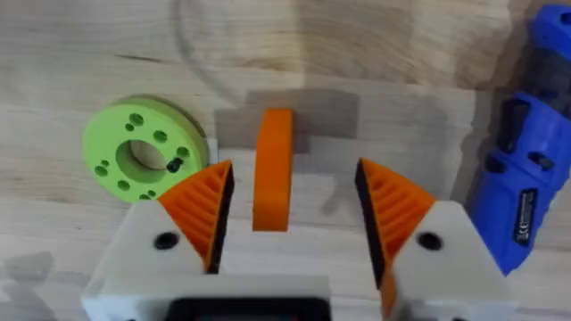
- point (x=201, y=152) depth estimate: 24 cm.
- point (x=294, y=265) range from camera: 32 cm.
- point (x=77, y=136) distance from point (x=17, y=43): 7 cm.
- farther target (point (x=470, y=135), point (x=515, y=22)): Point (x=470, y=135).
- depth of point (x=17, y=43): 22 cm.
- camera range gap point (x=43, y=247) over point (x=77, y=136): 6 cm.
